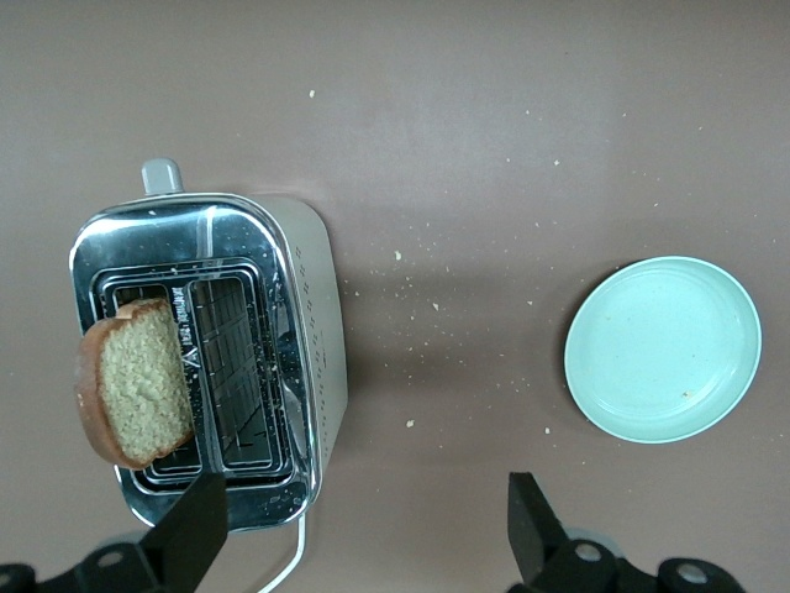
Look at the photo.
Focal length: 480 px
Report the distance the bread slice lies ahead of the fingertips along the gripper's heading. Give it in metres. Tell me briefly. Roughly 0.140 metres ahead of the tips.
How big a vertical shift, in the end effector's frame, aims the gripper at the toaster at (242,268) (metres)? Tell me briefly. Around 0.071 metres up, I think.
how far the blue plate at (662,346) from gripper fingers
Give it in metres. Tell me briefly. Estimated at 0.445 metres.
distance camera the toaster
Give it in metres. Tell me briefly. Approximately 0.312 metres.
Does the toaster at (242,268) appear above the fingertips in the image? Yes.
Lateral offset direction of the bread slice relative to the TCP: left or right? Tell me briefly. Easy: left.
